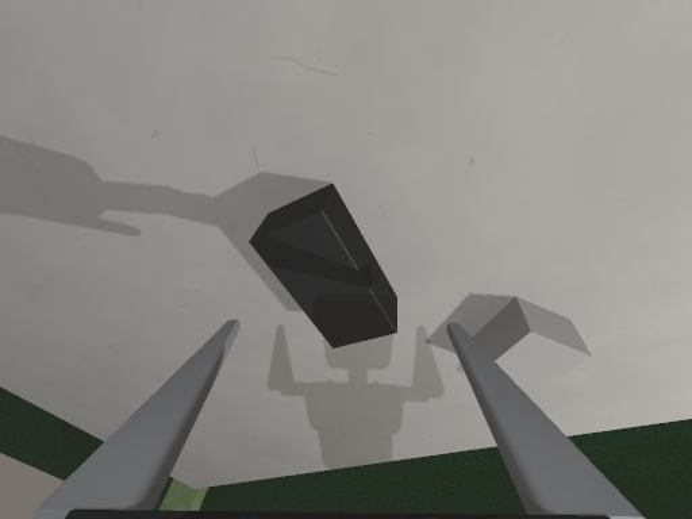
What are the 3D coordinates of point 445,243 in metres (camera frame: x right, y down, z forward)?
(0.052, -0.008, 0.170)

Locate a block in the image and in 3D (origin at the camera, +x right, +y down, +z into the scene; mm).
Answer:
(329, 268), at (-8, 4, 151)

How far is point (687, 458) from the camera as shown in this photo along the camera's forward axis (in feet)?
5.382

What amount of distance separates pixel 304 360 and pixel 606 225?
0.203 m

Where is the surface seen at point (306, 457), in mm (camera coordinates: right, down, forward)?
(-43, 215, 349)

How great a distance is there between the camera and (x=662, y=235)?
15.2cm

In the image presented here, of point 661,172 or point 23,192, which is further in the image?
point 23,192

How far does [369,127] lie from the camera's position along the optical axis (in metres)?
0.140

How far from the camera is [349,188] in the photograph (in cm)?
15.8

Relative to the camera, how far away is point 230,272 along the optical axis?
201 mm

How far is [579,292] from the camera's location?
0.582 ft

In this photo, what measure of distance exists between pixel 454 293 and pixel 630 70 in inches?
4.76

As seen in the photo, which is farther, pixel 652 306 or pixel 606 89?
pixel 652 306

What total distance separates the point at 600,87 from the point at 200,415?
0.384m

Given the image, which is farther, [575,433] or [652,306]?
[575,433]

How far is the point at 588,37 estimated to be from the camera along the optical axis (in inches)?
4.45

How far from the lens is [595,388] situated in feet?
0.731

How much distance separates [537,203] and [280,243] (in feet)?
0.397
